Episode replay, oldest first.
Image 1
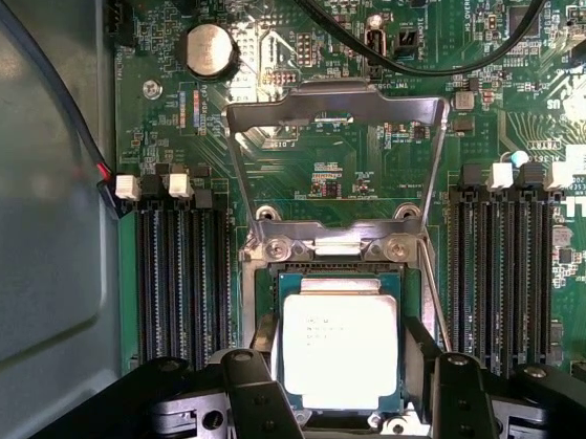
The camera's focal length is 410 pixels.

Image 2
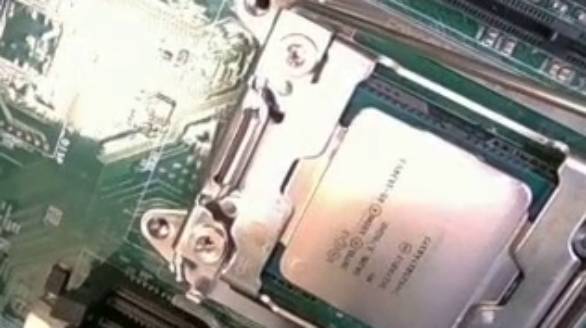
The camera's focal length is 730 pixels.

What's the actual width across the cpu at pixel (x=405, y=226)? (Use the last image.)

40 millimetres

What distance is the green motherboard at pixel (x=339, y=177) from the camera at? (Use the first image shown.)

164 millimetres

